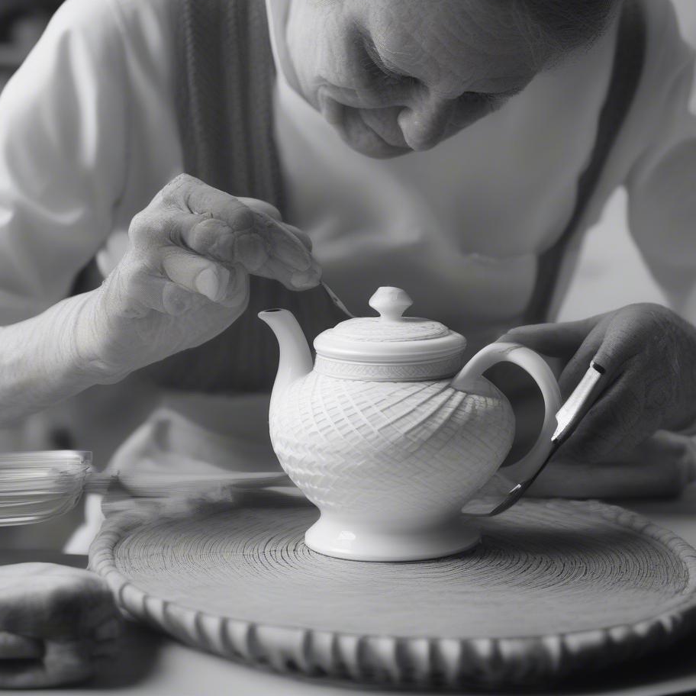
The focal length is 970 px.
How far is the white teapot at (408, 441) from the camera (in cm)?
77.2
